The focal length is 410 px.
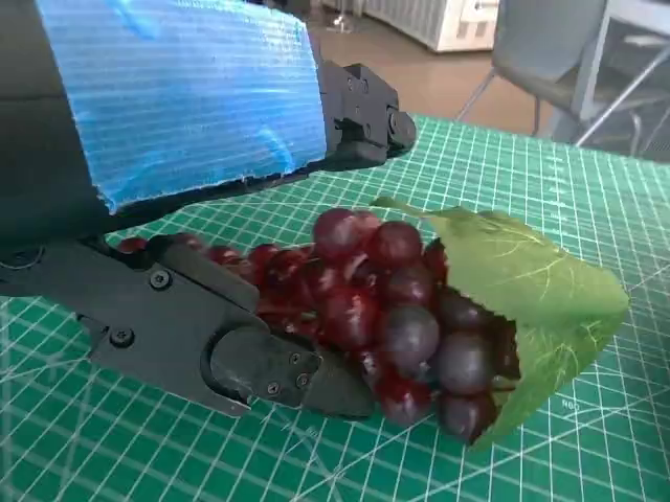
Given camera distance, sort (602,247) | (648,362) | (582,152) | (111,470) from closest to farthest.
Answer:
(111,470) < (648,362) < (602,247) < (582,152)

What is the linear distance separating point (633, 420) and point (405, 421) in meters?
0.097

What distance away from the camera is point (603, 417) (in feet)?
0.522

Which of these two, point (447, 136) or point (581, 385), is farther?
point (447, 136)

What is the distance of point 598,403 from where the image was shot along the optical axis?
0.164 meters

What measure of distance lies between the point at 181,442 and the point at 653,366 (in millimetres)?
198

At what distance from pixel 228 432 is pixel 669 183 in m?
0.345

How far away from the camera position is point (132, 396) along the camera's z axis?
0.506 ft

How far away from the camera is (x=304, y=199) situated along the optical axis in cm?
25.7

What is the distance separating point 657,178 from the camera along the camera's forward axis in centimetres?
30.5

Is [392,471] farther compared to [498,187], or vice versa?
[498,187]

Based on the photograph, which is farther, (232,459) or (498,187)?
(498,187)

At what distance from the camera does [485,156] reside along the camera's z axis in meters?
0.314

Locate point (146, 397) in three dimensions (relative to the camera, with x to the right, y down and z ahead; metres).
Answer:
(-0.071, 0.055, 0.154)

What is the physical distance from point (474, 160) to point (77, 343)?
0.276 metres

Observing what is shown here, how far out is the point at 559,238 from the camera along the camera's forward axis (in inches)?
9.59

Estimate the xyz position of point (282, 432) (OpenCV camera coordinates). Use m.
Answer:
(-0.019, 0.065, 0.148)

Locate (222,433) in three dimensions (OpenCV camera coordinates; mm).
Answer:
(-40, 65, 146)

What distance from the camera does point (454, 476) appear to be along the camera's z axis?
140 millimetres

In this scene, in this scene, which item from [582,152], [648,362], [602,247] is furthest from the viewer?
[582,152]

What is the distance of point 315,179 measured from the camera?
0.276m

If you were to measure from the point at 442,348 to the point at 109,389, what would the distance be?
0.125 metres

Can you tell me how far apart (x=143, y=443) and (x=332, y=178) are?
19.1 centimetres
